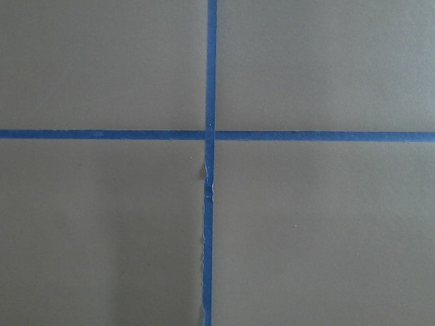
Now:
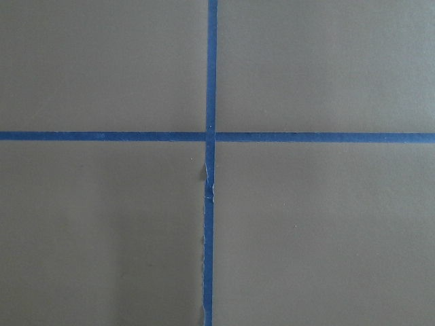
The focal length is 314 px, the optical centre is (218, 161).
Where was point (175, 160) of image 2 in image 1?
[174, 159]
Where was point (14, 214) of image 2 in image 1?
[12, 213]
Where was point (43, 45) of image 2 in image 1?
[41, 43]
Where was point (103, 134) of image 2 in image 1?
[102, 133]
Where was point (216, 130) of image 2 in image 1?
[216, 129]
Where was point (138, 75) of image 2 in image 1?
[137, 72]
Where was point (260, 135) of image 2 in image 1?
[260, 134]
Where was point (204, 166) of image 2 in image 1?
[204, 164]
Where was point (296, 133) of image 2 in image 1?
[296, 132]
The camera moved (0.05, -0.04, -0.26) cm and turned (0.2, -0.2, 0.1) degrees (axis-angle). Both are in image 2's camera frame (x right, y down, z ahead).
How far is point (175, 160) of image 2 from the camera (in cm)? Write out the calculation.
Same point in image 1: (174, 159)
Lens distortion: small
Corrected for the turn = (174, 159) rotated by (-0.2, 0.2, -0.1) degrees = (175, 160)
Disparity in x = 175 − 175 = 0 px, too small to triangulate
Depth ≈ 34.0 cm
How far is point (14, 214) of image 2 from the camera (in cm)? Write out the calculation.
Same point in image 1: (12, 213)
Lens distortion: small
Corrected for the turn = (12, 213) rotated by (-0.2, 0.2, -0.1) degrees = (14, 214)
Disparity in x = 14 − 14 = 0 px, too small to triangulate
Depth ≈ 34.7 cm
